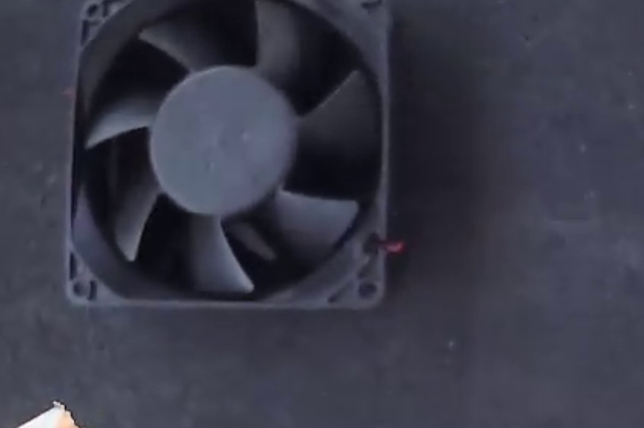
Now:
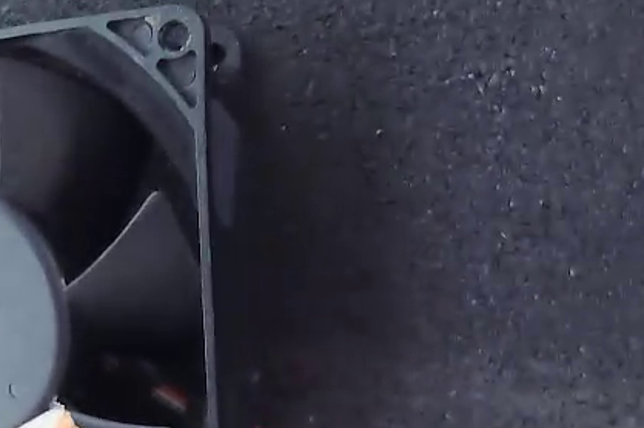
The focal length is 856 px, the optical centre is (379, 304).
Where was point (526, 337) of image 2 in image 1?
[557, 185]
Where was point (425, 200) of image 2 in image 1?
[496, 103]
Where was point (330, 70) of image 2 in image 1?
[441, 29]
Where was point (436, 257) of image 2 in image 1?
[503, 136]
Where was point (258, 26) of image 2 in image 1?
[399, 3]
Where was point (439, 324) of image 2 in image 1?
[505, 175]
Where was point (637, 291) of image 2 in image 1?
[622, 160]
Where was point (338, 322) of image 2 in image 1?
[444, 173]
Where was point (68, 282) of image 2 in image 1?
[297, 121]
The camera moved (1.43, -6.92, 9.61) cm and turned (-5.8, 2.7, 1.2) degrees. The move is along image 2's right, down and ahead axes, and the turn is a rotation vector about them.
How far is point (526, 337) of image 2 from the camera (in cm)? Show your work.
Match in image 1: (557, 185)
Lens distortion: small
Corrected for the turn = (557, 185) rotated by (5.8, -2.7, -1.2) degrees = (515, 93)
Parallax in y = 93 - 337 = -244 px
Pixels from centre = 93 - 304 = -211 px
Depth = (focal length * move down - pixels from centre * move ahead) / parallax = (856 * (-6.92) - (-211) * 9.61) / (-244) = (-5923.52 - (-2027.71)) / (-244) = -3895.81 / (-244) = 16.0 cm
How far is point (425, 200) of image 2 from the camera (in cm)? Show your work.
Match in image 1: (496, 103)
Lens distortion: too large to triangulate
Estimated depth ~ 15.1 cm
